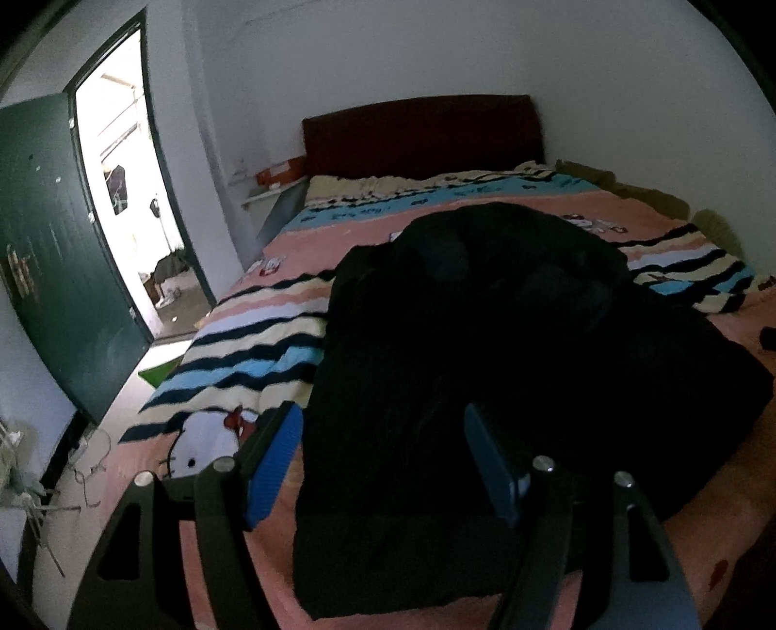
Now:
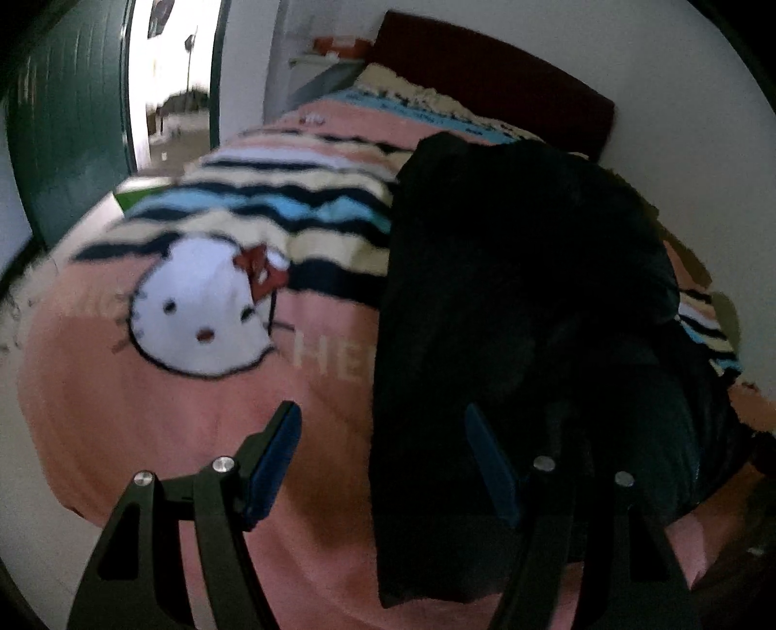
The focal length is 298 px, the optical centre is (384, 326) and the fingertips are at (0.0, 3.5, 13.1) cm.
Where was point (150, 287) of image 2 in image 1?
[176, 452]
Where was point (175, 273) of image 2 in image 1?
[190, 440]
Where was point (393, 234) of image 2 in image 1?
[319, 367]
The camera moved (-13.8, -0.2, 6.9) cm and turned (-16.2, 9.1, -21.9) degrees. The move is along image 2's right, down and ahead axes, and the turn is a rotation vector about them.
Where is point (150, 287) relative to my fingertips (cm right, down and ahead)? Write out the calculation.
In image 1: (176, 452)
Lens distortion: too large to triangulate
Estimated depth ≈ 18.1 cm
Right of the camera ≈ -18.5 cm
Down from the camera ≈ -3.1 cm
From the fingertips = (right, down, depth) − fingertips = (-18.5, -3.1, 18.1) − (0.0, 3.5, 13.1) = (-18.5, -6.6, 5.0) cm
If I closed now, would that point be between the fingertips? no
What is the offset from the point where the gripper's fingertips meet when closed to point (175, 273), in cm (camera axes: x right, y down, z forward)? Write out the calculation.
In image 1: (190, 440)
Lens distortion: too large to triangulate
Estimated depth ≈ 19.4 cm
Right of the camera ≈ -16.8 cm
Down from the camera ≈ -4.2 cm
From the fingertips = (right, down, depth) − fingertips = (-16.8, -4.2, 19.4) − (0.0, 3.5, 13.1) = (-16.8, -7.7, 6.3) cm
If I closed now, would that point be between the fingertips? no
